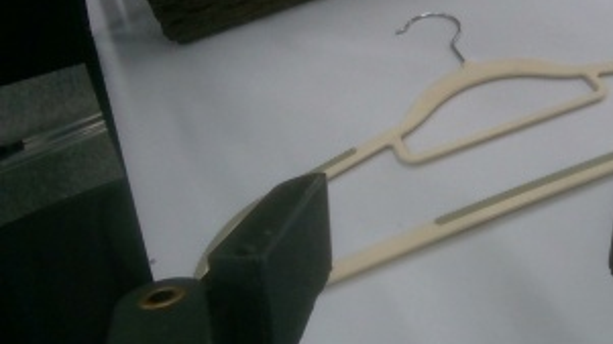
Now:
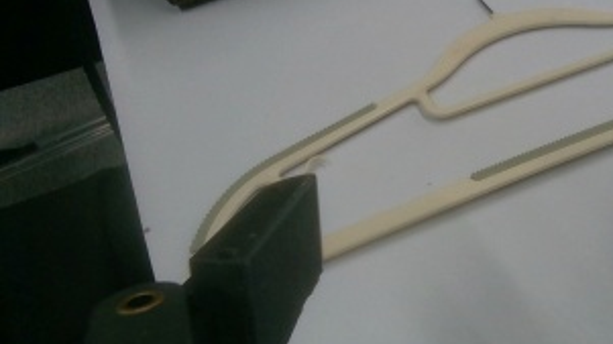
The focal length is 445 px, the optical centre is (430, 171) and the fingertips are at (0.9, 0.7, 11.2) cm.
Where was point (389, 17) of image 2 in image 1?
[371, 61]
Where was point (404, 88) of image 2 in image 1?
[381, 133]
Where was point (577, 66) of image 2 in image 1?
[534, 116]
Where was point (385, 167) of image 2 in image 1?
[363, 209]
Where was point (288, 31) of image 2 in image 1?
[278, 71]
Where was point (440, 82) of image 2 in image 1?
[414, 128]
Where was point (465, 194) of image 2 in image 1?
[433, 234]
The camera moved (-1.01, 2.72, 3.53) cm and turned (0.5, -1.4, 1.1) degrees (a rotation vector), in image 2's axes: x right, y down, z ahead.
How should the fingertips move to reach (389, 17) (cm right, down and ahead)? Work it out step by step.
Match in image 1: (371, 61)
Lens distortion: small
With the camera's turn undone = (371, 61) rotated by (-0.5, 1.4, -1.1) degrees = (380, 66)
Disparity in y = 66 − 17 = 49 px
Pixels from centre = 66 − 171 = -105 px
Depth = (focal length × move down − pixels from centre × move ahead) / disparity = (445 × 2.72 − (-105) × 3.53) / 49 = (1210.4 − (-370.65)) / 49 = 1581.05 / 49 = 32.3 cm
Right of the camera = (x − centre x) × depth / focal length = (389 − 430) × 32.3 / 445 = -3.0 cm
Down from the camera = (y − centre y) × depth / focal length = (17 − 171) × 32.3 / 445 = -11.2 cm
From the fingertips = (right, down, depth) − fingertips = (-3.0, -11.2, 32.3) − (0.9, 0.7, 11.2) = (-3.9, -11.9, 21.1) cm
Between the fingers? no
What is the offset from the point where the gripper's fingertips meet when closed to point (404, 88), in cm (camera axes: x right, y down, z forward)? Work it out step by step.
Match in image 1: (381, 133)
Lens distortion: small
With the camera's turn undone = (381, 133) rotated by (-0.5, 1.4, -1.1) degrees = (391, 138)
Disparity in y = 138 − 88 = 50 px
Pixels from centre = 138 − 171 = -33 px
Depth = (focal length × move down − pixels from centre × move ahead) / disparity = (445 × 2.72 − (-33) × 3.53) / 50 = (1210.4 − (-116.49)) / 50 = 1326.89 / 50 = 26.5 cm
Right of the camera = (x − centre x) × depth / focal length = (404 − 430) × 26.5 / 445 = -1.5 cm
Down from the camera = (y − centre y) × depth / focal length = (88 − 171) × 26.5 / 445 = -4.9 cm
From the fingertips = (right, down, depth) − fingertips = (-1.5, -4.9, 26.5) − (0.9, 0.7, 11.2) = (-2.4, -5.6, 15.3) cm
Between the fingers? no
